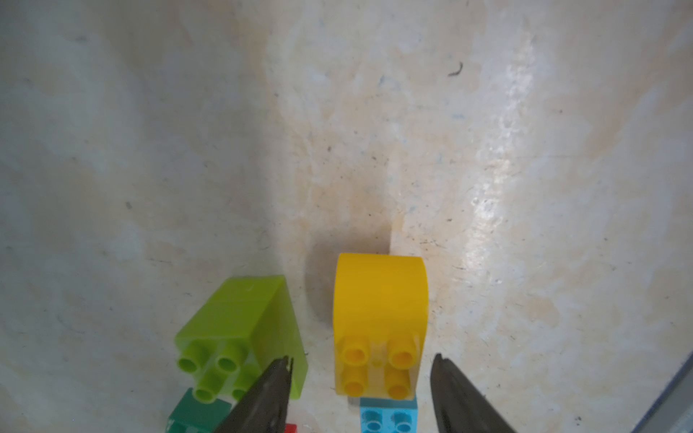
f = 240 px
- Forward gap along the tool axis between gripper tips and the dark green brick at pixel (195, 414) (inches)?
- 1.0 inches
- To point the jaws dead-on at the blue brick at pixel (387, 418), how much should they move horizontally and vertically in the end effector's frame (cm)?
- right: 1.7 centimeters, down: 5.7 centimeters
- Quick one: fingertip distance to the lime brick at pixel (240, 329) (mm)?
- 46 millimeters
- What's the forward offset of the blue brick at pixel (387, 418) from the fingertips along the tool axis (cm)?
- 1.2 centimeters
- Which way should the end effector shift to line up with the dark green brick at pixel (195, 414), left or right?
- left
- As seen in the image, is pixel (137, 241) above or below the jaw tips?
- above
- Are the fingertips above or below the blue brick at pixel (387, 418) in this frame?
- above
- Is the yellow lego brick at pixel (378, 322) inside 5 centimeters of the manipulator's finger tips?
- yes
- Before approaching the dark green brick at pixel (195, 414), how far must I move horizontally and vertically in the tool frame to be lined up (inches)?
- left: 4.1 inches, down: 3.2 inches
